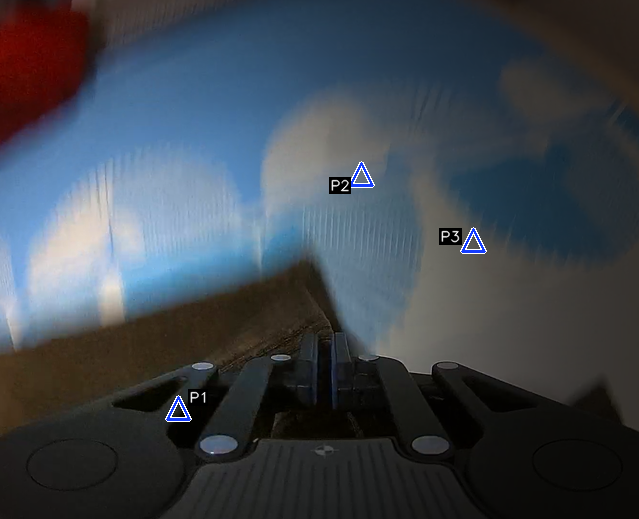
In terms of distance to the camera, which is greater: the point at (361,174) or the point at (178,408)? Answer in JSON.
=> {"result": "point at (361,174)"}
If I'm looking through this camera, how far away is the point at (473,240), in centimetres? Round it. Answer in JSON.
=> {"result_cm": 27}
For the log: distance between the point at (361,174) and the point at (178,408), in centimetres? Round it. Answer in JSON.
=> {"result_cm": 30}
